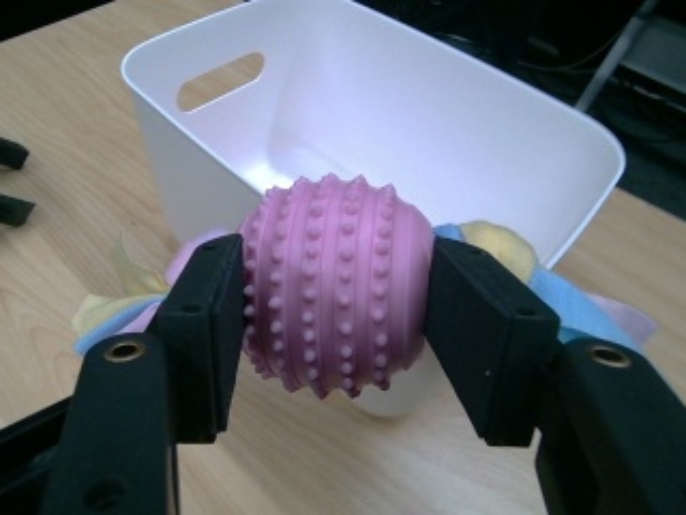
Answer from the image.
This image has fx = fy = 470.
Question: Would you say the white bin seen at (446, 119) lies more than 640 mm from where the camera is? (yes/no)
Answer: no

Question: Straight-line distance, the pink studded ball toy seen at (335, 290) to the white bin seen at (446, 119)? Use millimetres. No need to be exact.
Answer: 274

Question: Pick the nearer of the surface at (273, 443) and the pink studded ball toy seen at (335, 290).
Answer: pink studded ball toy seen at (335, 290)

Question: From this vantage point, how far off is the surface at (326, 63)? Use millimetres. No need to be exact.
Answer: 382

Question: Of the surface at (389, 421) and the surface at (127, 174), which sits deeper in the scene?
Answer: surface at (127, 174)

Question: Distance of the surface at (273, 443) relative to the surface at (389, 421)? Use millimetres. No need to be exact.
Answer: 76

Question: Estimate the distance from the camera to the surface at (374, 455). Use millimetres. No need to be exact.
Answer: 291

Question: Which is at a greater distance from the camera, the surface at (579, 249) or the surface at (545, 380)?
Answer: surface at (579, 249)

